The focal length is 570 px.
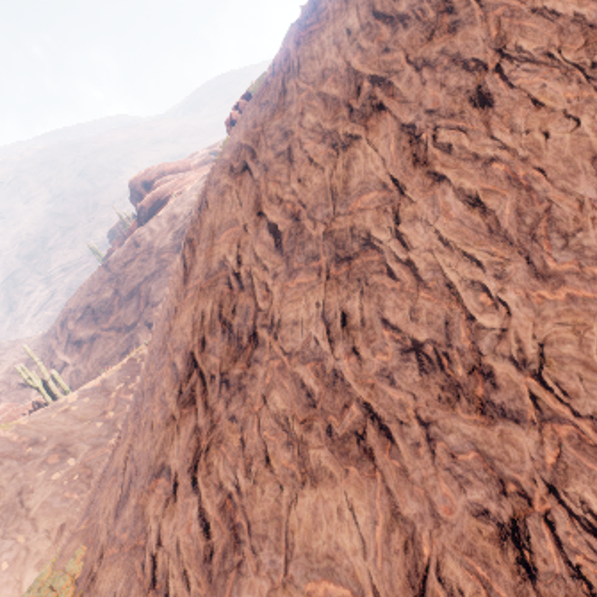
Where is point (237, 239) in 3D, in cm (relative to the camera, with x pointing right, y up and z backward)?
(-90, 92, -869)

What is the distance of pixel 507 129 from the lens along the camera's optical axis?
17.2ft

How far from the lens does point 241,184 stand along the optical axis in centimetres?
931

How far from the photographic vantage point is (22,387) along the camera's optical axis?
61747 mm

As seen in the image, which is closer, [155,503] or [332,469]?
[332,469]

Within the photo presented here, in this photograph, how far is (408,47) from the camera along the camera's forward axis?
260 inches

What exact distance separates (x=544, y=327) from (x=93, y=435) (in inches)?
1054

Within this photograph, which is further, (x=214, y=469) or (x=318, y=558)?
(x=214, y=469)

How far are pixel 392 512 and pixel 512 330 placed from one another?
5.83 feet

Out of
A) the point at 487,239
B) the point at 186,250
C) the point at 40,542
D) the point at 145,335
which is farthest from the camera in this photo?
the point at 145,335

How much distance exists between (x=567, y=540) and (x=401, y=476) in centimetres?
140

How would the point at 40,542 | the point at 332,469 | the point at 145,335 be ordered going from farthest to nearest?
1. the point at 145,335
2. the point at 40,542
3. the point at 332,469

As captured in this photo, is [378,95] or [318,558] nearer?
[318,558]

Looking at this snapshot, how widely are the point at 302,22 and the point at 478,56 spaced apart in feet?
13.6

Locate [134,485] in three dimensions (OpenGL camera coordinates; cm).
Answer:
(-226, -258, -824)

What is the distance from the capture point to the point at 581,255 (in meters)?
4.38

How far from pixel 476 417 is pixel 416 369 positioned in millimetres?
750

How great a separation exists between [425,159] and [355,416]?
275cm

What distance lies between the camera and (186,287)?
32.4 ft

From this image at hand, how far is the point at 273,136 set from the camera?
28.8 feet

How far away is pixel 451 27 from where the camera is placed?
20.1ft

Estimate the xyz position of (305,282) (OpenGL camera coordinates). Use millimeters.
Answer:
(99, 212, -6839)

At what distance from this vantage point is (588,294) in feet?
13.9
